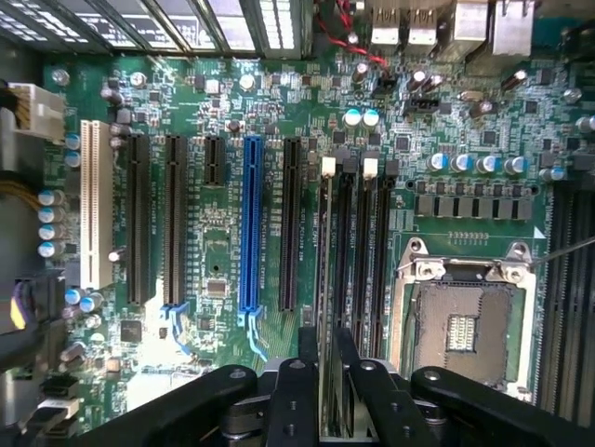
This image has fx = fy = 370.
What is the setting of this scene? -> Inside an open computer case
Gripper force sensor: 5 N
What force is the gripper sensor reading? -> 5 N
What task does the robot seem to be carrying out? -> Inserting or removing a memory module
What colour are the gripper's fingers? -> Black
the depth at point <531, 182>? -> 192 mm
